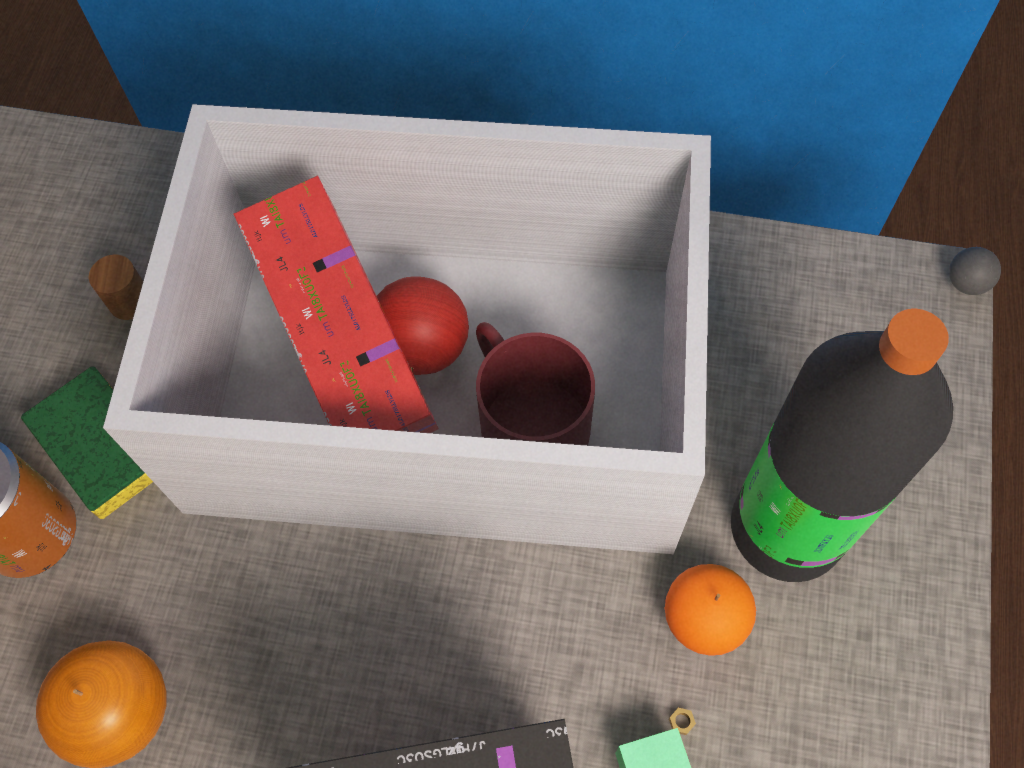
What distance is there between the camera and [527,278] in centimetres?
92.0

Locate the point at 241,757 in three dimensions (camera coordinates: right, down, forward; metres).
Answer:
(-0.191, 0.263, 0.760)

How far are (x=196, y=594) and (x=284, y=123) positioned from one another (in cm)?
35.6

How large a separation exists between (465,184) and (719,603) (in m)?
0.36

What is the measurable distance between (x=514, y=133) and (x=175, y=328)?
0.28 metres

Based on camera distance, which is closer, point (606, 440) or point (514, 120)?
point (606, 440)

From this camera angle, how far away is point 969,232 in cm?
200.4

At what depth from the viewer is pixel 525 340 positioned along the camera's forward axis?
808mm

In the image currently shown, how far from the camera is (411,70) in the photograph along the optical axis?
52.46 inches

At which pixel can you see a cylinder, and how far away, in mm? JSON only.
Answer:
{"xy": [117, 285], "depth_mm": 877}

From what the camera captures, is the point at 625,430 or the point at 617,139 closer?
the point at 617,139

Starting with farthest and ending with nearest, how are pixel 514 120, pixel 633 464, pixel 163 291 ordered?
pixel 514 120 > pixel 163 291 > pixel 633 464

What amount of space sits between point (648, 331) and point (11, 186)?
588mm

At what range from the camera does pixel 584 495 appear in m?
0.72

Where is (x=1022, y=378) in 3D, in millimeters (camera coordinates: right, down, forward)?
(887, -10, 1874)

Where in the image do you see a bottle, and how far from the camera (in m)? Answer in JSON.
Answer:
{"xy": [844, 446], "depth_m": 0.593}

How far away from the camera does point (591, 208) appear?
845 millimetres

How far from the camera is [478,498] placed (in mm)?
742

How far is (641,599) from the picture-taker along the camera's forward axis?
2.632 ft
